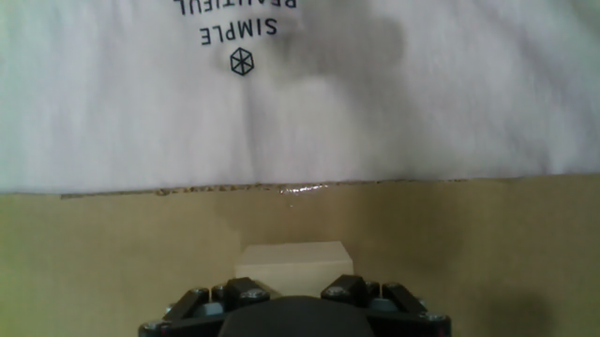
point (292, 149) depth:
29 centimeters
lens-to-point (193, 59) distance:
29 centimeters
distance between point (193, 59) and point (582, 78):
26 centimeters
point (309, 135) distance from lens:
29 centimeters
spatial distance point (309, 135) to point (521, 280):
17 centimeters
point (502, 131) depth:
28 centimeters
